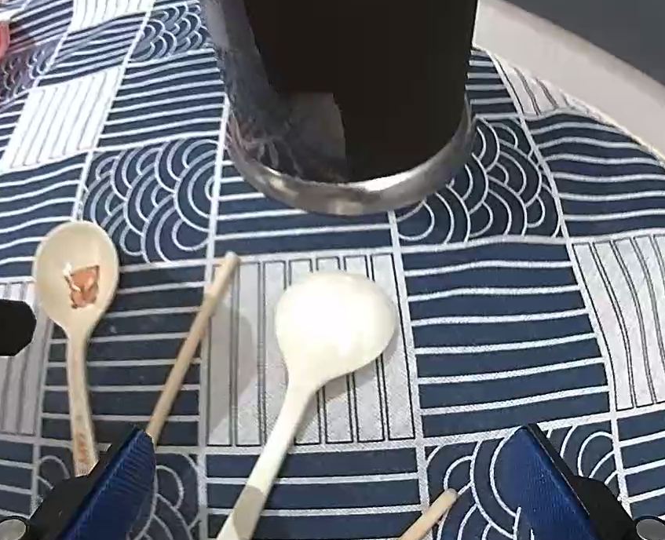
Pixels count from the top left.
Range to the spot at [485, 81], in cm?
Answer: 23.2 cm
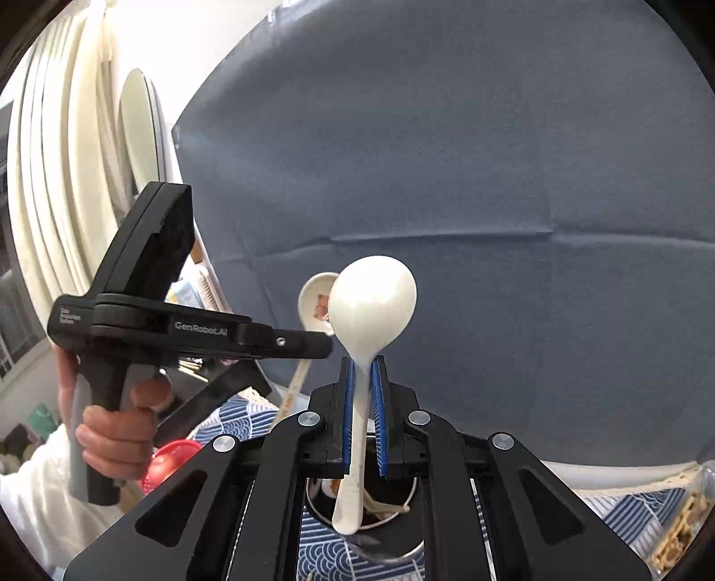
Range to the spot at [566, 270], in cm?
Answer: 15.9 cm
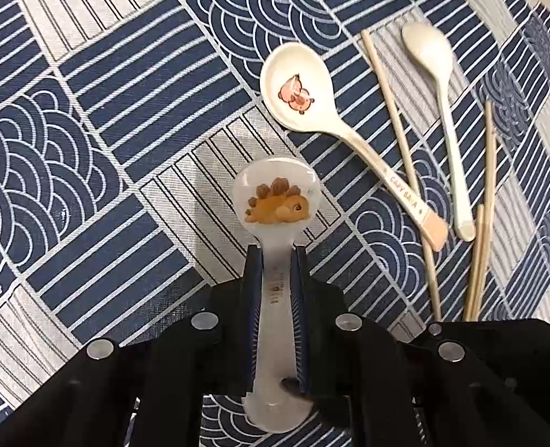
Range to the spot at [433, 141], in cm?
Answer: 19.7 cm
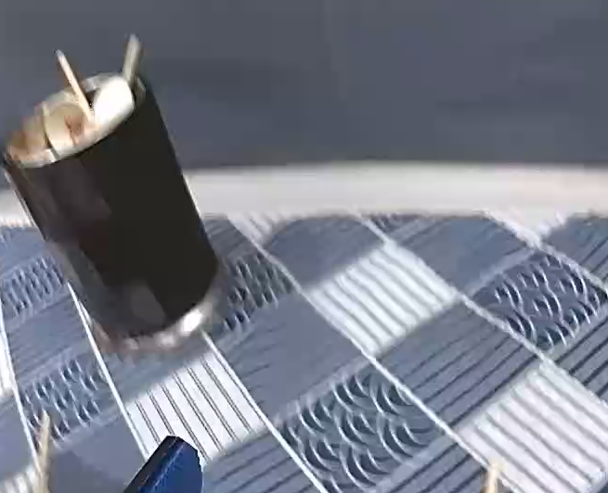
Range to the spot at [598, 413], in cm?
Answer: 27.2 cm
